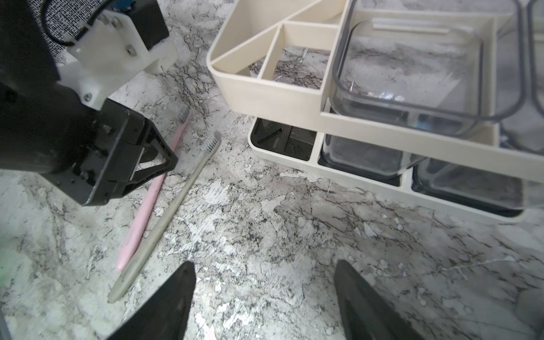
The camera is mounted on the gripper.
Operator: How far is the diagonal bar at (x=267, y=31) from the end of the gripper fingers in inches?
Robot: roughly 5.0 inches
Operator: Describe the move, relative to the hand, that would put the fingertips at the white three-section frame toothbrush holder at (x=265, y=97). Answer in inches.
Robot: left: 0.0 inches, up: 2.8 inches and forward: 2.0 inches
